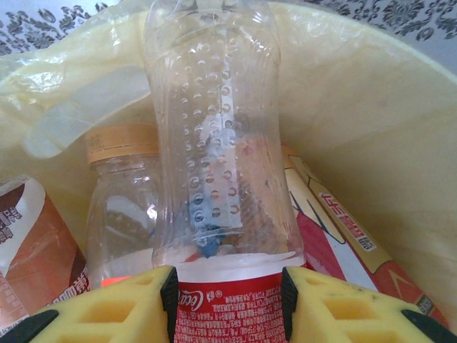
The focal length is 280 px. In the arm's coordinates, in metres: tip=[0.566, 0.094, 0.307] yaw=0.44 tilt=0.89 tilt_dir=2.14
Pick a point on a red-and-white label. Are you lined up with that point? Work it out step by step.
Red-and-white label: at (232, 304)
Going straight down, the gripper lands at: (230, 280)
Gap right in the image ~ 0.001 m
Gap up in the image ~ -0.007 m
Image right, in the arm's axes = (cos(yaw), sin(yaw)) = (cos(0.44), sin(0.44)) = (0.905, 0.426)
Image up, in the arm's axes = (-sin(yaw), cos(yaw)) = (-0.426, 0.905)
Move = gap right * image right + gap up * image up = 0.001 * (0.905, 0.426) + (-0.007) * (-0.426, 0.905) = (0.004, -0.006) m
New position = tip + move = (0.566, 0.094) + (0.004, -0.006) = (0.570, 0.088) m
Distance to move = sqrt(0.004**2 + (-0.006)**2) = 0.007 m
Lined up (within 0.02 m)? 0.007 < 0.02, so yes
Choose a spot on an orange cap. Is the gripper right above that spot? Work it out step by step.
Orange cap: at (123, 143)
Going straight down, the gripper lands at: (230, 280)
Gap right in the image ~ -0.060 m
Gap up in the image ~ 0.071 m
Image right, in the arm's axes = (cos(yaw), sin(yaw)) = (cos(0.44), sin(0.44)) = (0.905, 0.426)
Image up, in the arm's axes = (-sin(yaw), cos(yaw)) = (-0.426, 0.905)
Move = gap right * image right + gap up * image up = -0.060 * (0.905, 0.426) + 0.071 * (-0.426, 0.905) = (-0.085, 0.039) m
New position = tip + move = (0.566, 0.094) + (-0.085, 0.039) = (0.481, 0.133) m
Distance to move = sqrt((-0.085)**2 + 0.039**2) = 0.094 m
Lined up (within 0.02 m)? 0.094 >= 0.02, so no
